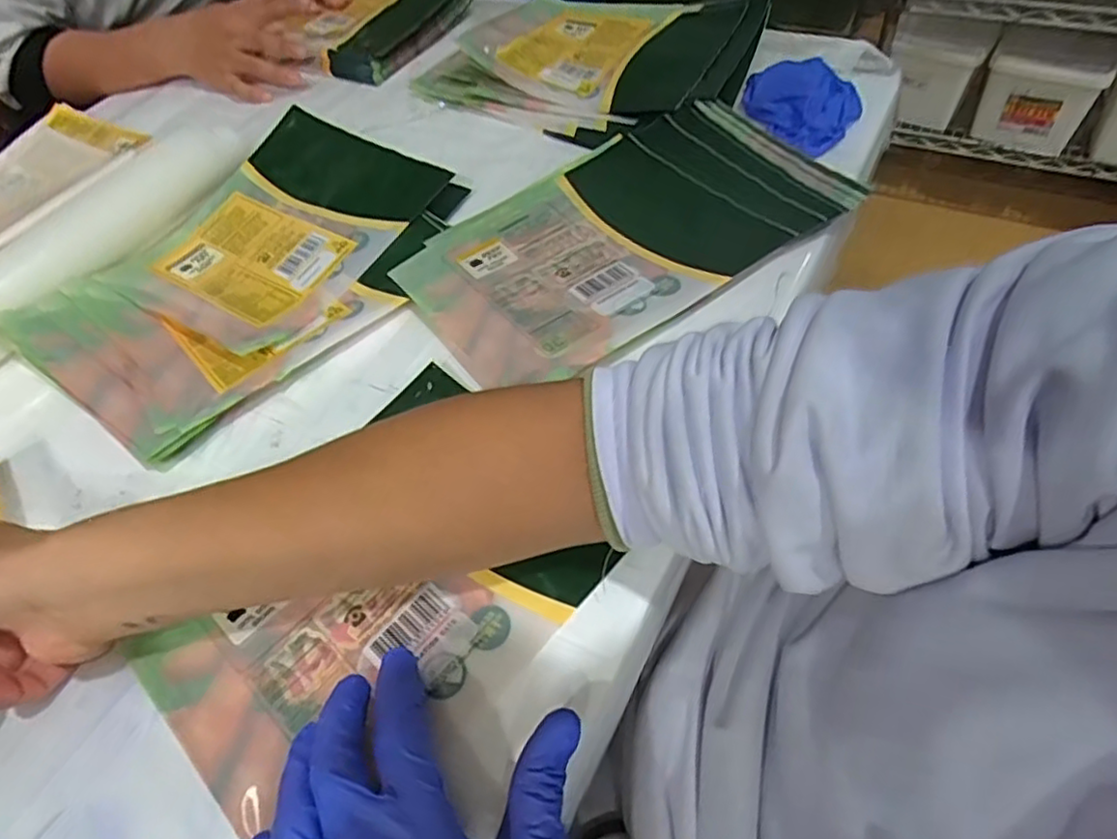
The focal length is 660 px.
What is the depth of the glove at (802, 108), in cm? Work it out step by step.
Opposite edges: (752, 73), (844, 137)
Physical span ≈ 8.8 cm
Span in the image = sqrt((844 - 752)^2 + (137 - 73)^2) = 112 px
Distance from the camera = focal length * physical span / span in the image = 660 * 8.8 / 112 = 51.9 cm
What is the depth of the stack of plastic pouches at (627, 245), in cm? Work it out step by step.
Opposite edges: (456, 362), (856, 181)
Physical span ≈ 32.0 cm
Span in the image = sqrt((856 - 456)^2 + (362 - 181)^2) = 439 px
Distance from the camera = focal length * physical span / span in the image = 660 * 32.0 / 439 = 48.1 cm
